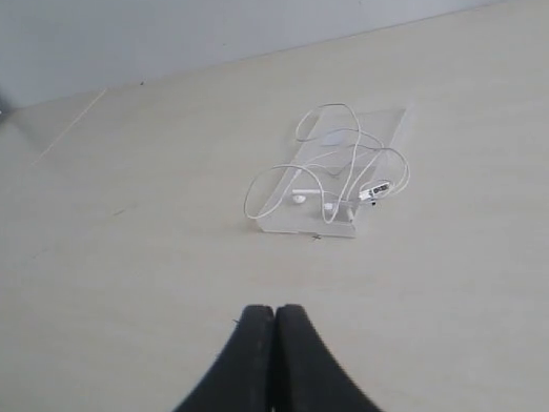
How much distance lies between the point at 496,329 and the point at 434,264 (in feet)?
0.23

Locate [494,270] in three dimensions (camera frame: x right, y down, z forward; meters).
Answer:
(0.159, 0.047, 0.378)

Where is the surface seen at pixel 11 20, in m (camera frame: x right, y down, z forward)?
(-0.532, -0.375, 1.050)

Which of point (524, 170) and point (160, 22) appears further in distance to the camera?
point (160, 22)

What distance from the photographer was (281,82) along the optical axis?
2.438 ft

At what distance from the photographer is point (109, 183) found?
753 mm

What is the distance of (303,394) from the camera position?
8.0 cm

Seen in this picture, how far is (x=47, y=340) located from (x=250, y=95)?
1.384ft

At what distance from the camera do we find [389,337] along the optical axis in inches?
14.79

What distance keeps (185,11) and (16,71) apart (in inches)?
21.88

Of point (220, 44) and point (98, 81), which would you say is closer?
point (220, 44)

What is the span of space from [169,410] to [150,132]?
0.50 m

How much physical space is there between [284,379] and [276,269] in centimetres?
38.5

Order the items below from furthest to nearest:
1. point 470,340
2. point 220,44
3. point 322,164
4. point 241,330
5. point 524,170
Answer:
point 220,44, point 322,164, point 524,170, point 470,340, point 241,330

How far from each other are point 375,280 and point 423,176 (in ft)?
0.39

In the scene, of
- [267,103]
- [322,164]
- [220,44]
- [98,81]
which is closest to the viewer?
[322,164]

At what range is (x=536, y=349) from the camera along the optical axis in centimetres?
32.6

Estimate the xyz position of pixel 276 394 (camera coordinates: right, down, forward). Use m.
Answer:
(0.000, 0.037, 0.103)

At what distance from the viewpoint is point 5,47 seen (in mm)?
1129

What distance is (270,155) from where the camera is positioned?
2.034 ft

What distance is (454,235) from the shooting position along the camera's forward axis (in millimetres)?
415

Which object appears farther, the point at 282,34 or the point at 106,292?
the point at 282,34

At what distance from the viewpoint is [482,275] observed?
14.92 inches
